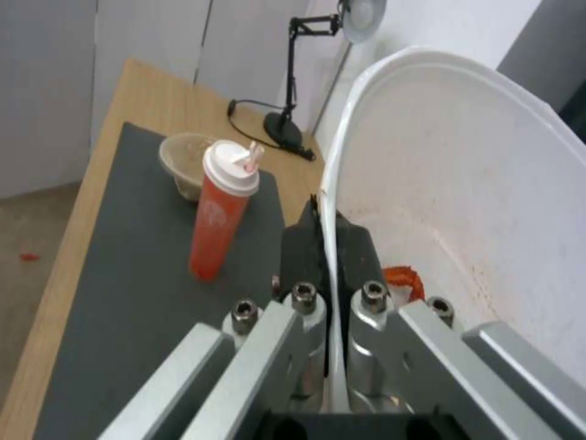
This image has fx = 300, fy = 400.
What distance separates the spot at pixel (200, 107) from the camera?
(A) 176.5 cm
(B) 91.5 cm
(B) 91.5 cm
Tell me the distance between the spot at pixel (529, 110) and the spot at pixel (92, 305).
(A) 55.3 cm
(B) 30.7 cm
(A) 55.3 cm
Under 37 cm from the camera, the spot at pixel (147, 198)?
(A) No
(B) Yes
(A) No
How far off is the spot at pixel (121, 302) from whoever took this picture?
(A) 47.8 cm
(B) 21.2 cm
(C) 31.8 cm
(A) 47.8 cm
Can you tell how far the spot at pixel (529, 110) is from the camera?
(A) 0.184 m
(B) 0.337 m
(A) 0.184 m
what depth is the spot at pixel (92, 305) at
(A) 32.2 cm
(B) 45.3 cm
(B) 45.3 cm
